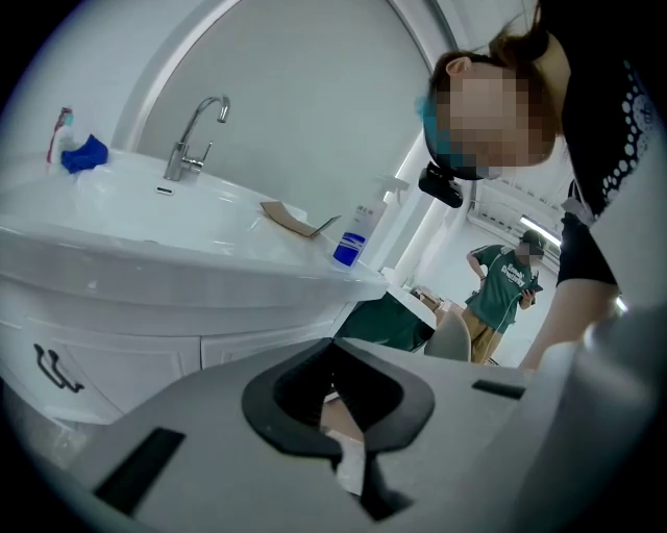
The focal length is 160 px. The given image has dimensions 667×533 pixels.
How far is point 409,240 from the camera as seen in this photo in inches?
80.20

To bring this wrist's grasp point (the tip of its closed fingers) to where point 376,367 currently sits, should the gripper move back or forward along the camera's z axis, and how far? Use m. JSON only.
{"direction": "back", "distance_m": 0.049}

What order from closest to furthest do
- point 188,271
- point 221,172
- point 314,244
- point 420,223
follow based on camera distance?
1. point 188,271
2. point 314,244
3. point 221,172
4. point 420,223

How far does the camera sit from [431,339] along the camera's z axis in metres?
0.64

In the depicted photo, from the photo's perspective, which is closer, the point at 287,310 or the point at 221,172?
the point at 287,310

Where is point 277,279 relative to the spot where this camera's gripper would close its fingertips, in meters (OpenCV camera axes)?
(-0.067, -0.036, 0.056)

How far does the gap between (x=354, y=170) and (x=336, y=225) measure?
413 millimetres

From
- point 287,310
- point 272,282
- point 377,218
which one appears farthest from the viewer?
point 377,218

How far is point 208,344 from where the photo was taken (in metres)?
0.19

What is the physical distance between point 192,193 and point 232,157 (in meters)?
0.34

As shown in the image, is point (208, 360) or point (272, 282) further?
point (208, 360)

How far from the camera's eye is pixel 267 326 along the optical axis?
24.6 cm

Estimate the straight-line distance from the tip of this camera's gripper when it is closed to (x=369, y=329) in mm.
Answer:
922

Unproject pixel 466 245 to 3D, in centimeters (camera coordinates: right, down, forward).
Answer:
(315.6, -43.0, 300.4)

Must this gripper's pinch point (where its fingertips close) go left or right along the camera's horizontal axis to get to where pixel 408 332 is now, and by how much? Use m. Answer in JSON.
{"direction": "right", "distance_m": 0.402}

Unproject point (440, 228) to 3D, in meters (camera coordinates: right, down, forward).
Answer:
(2.020, -0.651, 2.543)

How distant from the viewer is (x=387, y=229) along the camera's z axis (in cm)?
128.5

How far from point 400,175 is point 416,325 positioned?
48.39 inches

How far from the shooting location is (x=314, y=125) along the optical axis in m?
0.65

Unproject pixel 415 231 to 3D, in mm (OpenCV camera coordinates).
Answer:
(1175, -448, 2029)

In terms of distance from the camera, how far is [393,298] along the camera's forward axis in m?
0.76

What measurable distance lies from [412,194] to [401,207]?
0.524 feet

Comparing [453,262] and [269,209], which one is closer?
[269,209]

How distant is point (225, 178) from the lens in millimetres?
569

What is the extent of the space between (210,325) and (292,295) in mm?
128

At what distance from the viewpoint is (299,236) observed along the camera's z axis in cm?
45.3

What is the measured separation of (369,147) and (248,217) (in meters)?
0.96
